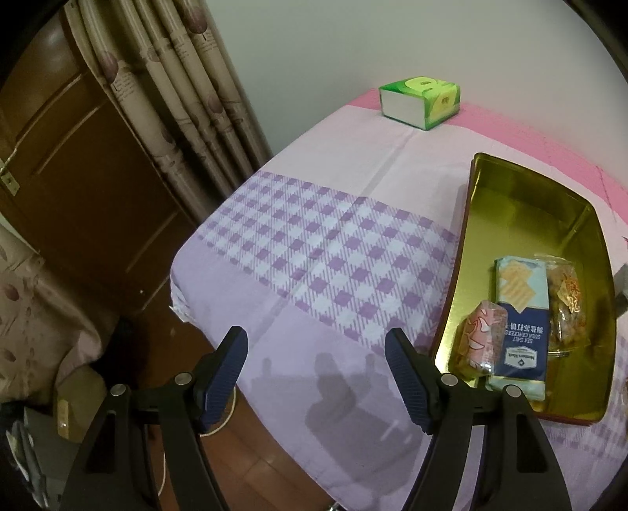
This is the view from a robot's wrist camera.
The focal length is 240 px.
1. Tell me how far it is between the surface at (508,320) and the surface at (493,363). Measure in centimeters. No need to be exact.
~5 centimeters.
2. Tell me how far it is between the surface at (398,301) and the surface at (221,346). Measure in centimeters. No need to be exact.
~15 centimeters.
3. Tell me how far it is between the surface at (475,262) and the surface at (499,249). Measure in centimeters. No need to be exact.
~4 centimeters.
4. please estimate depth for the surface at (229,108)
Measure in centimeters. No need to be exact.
~78 centimeters.
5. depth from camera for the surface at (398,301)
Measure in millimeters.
~199 millimeters.
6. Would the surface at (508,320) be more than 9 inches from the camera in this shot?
Nope.
